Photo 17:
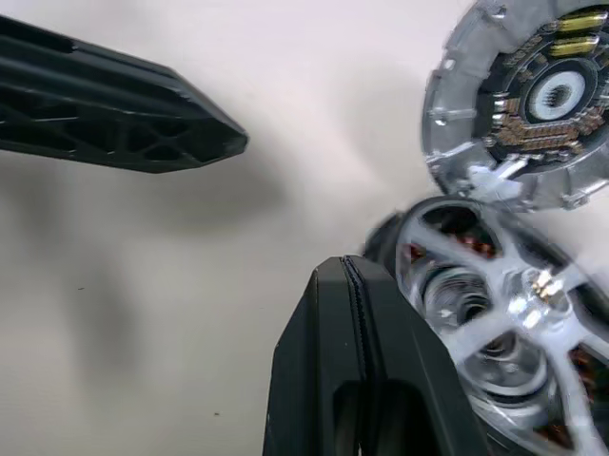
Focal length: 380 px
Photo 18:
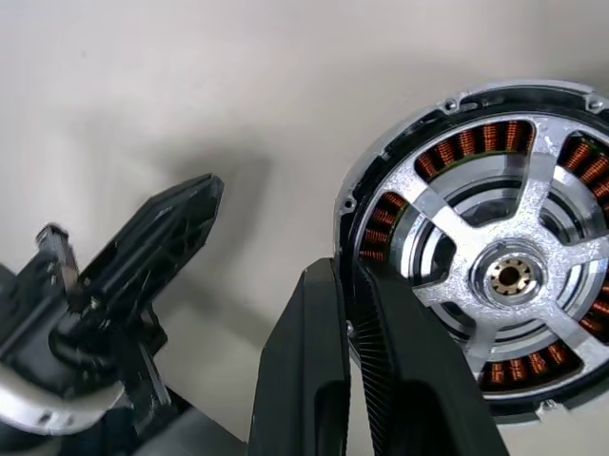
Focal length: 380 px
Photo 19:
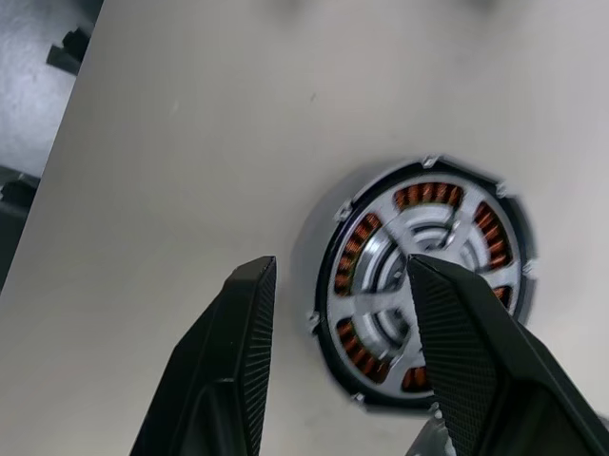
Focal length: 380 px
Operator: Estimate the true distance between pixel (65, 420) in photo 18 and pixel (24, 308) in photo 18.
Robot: As the crow flies, pixel (65, 420) in photo 18 to pixel (24, 308) in photo 18 is 0.049 meters.
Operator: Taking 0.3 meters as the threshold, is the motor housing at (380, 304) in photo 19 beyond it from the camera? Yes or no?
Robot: No
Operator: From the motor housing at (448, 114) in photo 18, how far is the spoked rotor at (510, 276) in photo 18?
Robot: In the real scene, the motor housing at (448, 114) in photo 18 and the spoked rotor at (510, 276) in photo 18 are separated by 0.041 meters, point to point.
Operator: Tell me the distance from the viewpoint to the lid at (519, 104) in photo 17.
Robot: The scene depth at the lid at (519, 104) in photo 17 is 0.126 meters.
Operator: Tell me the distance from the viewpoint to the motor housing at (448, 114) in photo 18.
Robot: The motor housing at (448, 114) in photo 18 has a depth from the camera of 0.087 meters.
